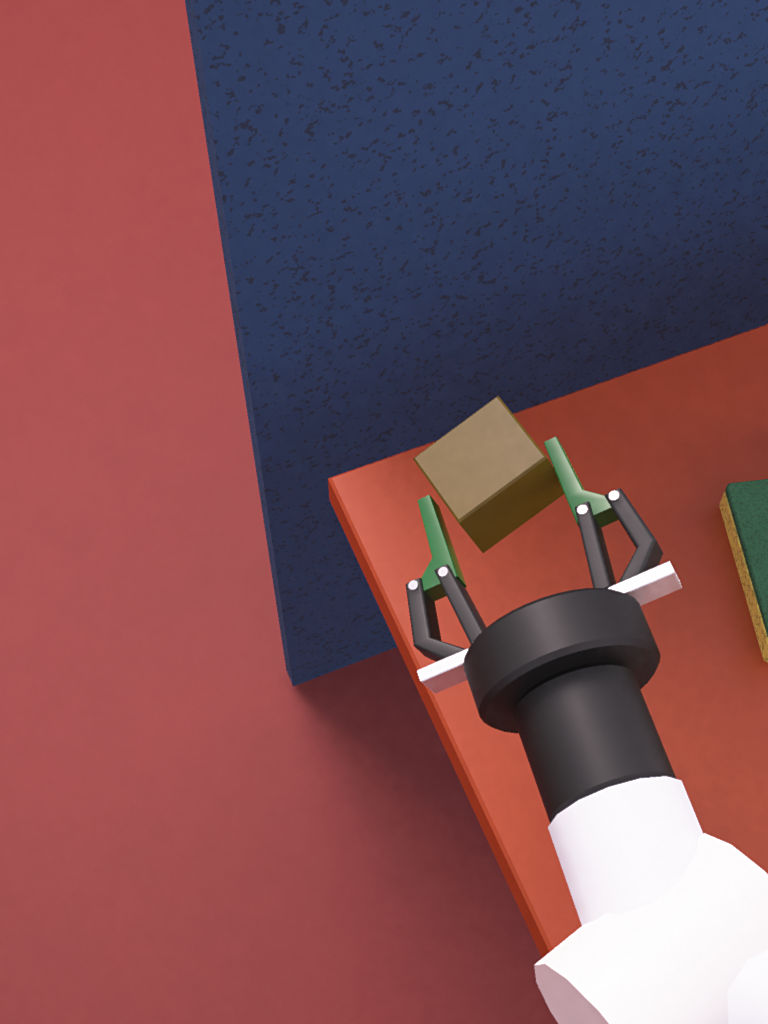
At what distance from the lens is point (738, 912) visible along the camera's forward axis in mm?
503

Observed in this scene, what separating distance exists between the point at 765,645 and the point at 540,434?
195 mm

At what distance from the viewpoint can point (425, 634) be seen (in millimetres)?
618

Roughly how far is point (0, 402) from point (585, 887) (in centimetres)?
125.4

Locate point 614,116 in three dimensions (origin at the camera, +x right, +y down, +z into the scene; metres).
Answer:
(0.150, -0.258, 0.912)

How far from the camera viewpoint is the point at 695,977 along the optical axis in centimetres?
49.2

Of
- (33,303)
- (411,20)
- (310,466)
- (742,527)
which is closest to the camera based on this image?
(411,20)

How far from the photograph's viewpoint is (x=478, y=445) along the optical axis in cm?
63.8

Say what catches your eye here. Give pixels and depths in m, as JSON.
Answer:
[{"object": "block", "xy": [490, 474], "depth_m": 0.629}]

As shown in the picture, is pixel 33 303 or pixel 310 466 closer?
pixel 310 466

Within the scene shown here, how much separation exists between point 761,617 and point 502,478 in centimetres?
25.5

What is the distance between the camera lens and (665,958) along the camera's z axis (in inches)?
19.49

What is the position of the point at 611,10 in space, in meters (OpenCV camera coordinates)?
(0.135, -0.299, 0.832)

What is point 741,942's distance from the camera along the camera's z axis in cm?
49.8

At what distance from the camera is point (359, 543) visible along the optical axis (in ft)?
2.794

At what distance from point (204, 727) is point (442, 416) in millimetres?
481

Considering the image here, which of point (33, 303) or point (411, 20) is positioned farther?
point (33, 303)

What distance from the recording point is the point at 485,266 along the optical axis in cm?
99.0
